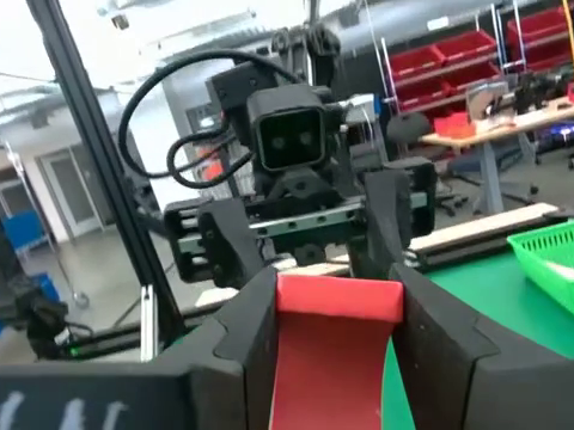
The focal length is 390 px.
So how far away from us is the point at column 249, row 412 in this picture? Answer in a sentence.
In this image, the depth of the point at column 249, row 412 is roughly 6.7 centimetres.
Report the depth value at the red bar at column 335, row 348. Answer in a sentence.
From the lens, the red bar at column 335, row 348 is about 9.3 centimetres away.
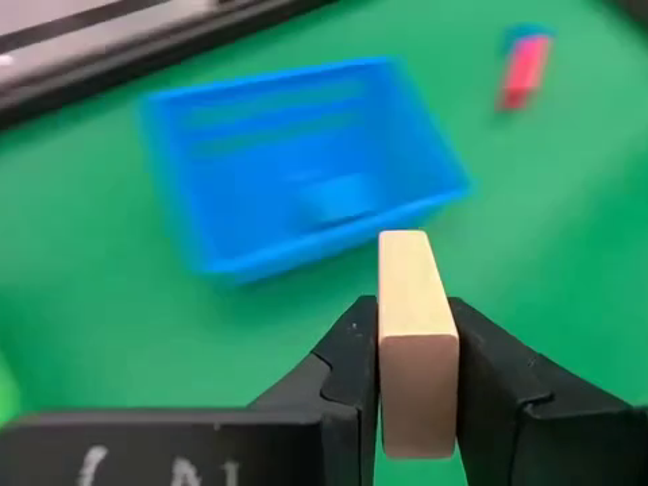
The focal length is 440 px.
So how far away from us is the tan wood block at column 415, row 331 in this picture? Answer in a sentence.
In this image, the depth of the tan wood block at column 415, row 331 is roughly 7.9 centimetres.
Report the depth value at the blue block at column 334, row 203. Answer in a sentence.
From the lens, the blue block at column 334, row 203 is about 28.1 centimetres away.
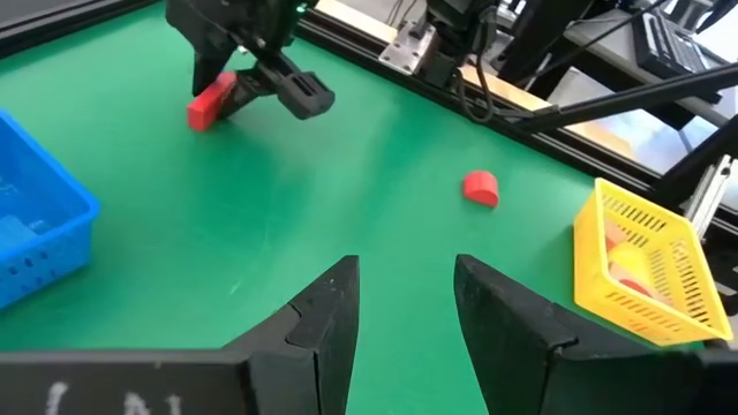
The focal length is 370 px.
So how far away from us is the point at column 182, row 248 in this picture? Answer in a sentence.
In this image, the depth of the point at column 182, row 248 is roughly 27.1 centimetres.
Report the depth value at the bar at column 210, row 104. Answer in a sentence.
From the lens, the bar at column 210, row 104 is about 34.3 centimetres away.
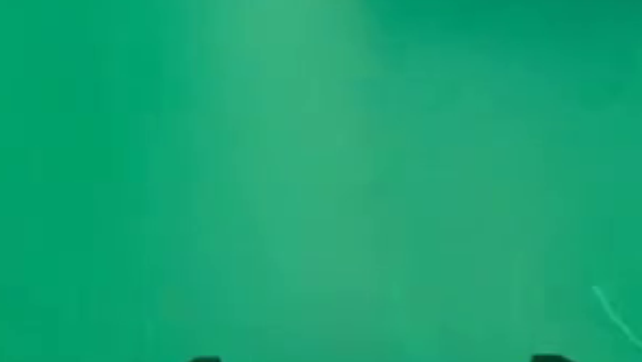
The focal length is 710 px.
So how far away from us is the point at column 265, row 213 in this picture? Answer in a sentence.
In this image, the depth of the point at column 265, row 213 is roughly 18.6 centimetres.
Report the depth value at the point at column 441, row 100. Answer in a sentence.
From the lens, the point at column 441, row 100 is about 19.9 centimetres away.
